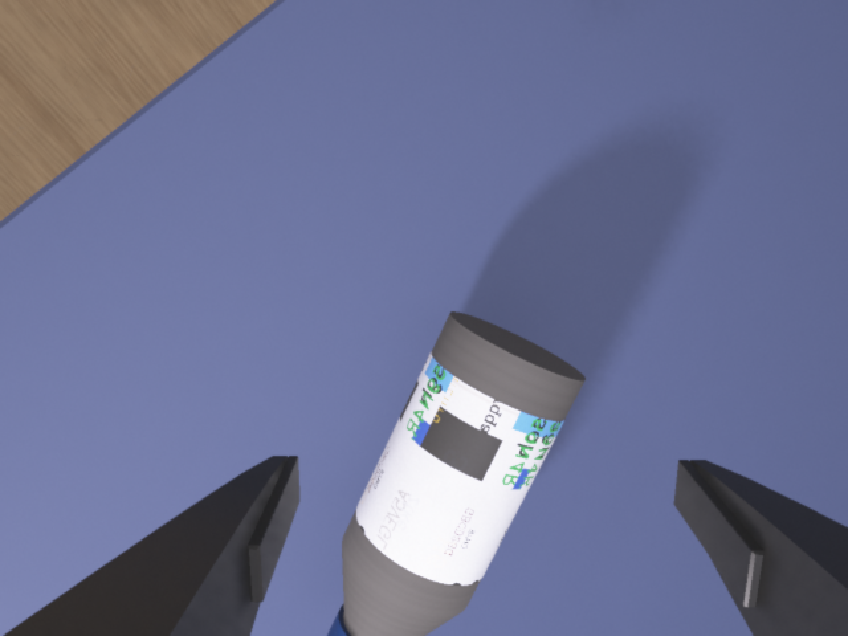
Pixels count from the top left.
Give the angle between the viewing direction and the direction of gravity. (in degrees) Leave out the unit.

18

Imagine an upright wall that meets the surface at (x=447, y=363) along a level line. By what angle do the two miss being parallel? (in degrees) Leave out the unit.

23

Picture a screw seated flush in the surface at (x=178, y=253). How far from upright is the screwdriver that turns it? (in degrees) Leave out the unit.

0

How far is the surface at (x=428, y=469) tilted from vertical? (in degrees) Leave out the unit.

49

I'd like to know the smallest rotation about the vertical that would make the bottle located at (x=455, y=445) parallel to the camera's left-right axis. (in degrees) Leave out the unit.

65

